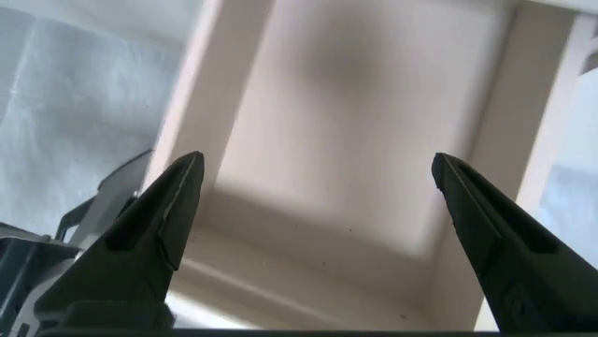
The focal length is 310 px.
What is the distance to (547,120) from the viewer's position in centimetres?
26.2

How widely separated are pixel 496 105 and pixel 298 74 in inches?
9.71

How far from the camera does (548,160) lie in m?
0.264

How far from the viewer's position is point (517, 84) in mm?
319

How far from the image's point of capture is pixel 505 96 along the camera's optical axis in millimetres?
339

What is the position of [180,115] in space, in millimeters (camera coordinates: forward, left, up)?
(299, 115, 51)

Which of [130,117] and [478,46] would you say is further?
[130,117]

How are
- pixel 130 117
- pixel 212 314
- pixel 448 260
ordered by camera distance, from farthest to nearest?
pixel 130 117 → pixel 448 260 → pixel 212 314

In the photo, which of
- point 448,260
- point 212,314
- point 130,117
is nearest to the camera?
point 212,314

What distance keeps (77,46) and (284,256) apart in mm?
890

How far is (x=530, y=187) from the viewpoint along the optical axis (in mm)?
264

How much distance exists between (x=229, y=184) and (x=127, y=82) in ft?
2.059

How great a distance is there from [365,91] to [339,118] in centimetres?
5.0

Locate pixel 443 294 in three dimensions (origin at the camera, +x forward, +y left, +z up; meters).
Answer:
(0.337, -0.162, -0.141)

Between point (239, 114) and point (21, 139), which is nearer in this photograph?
point (239, 114)

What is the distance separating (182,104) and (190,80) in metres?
0.025

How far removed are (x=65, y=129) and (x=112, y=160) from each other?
7.09 inches

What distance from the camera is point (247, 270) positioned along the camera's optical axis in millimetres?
320

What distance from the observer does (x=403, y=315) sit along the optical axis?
34.3 cm

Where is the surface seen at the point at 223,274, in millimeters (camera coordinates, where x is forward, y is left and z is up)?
(288, 70, -102)

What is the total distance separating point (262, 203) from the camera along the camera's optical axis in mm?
418

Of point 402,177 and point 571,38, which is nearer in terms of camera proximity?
point 571,38

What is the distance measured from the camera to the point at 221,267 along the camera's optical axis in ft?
1.004
